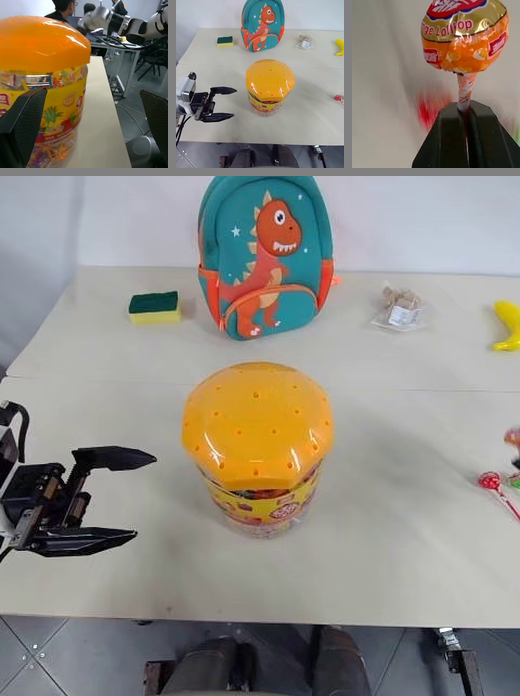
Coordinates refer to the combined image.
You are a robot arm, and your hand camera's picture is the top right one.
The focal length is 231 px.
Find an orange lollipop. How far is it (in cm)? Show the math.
Location: (464, 31)
Endpoints: (422, 19), (493, 62)
Apparent size = sqrt((493 - 422)**2 + (62 - 19)**2) = 83 px
Physical size ~ 2.9 cm
Depth = focal length * physical size / apparent size = 231 * 2.9 / 83 = 8.1 cm
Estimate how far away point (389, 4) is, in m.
0.157
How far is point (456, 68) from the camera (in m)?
0.079
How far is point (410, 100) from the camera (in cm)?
16.3
